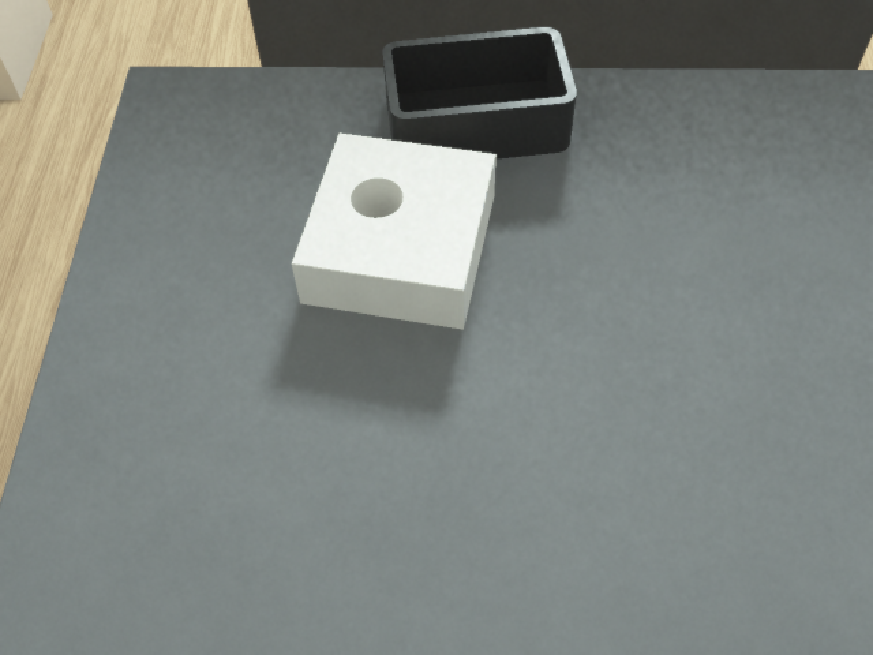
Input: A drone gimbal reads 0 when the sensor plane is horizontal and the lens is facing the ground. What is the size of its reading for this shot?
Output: 34°.
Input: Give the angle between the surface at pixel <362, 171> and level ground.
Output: 0°.
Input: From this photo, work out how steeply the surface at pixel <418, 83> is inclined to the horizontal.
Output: 90°.
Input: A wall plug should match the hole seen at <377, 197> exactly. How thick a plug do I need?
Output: 3 cm.
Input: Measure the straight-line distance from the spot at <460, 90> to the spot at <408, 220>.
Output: 14 cm.
